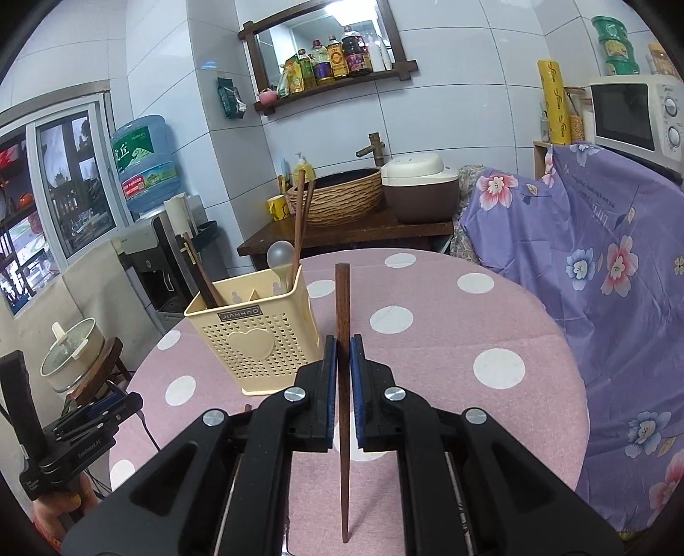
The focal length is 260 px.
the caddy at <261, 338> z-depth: 11.1 inches
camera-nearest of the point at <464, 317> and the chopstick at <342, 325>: The chopstick at <342, 325>
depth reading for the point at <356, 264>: 24.7 inches
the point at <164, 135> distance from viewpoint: 31.1 inches
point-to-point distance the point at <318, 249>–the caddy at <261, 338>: 26.9 inches
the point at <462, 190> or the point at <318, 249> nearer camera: The point at <462, 190>
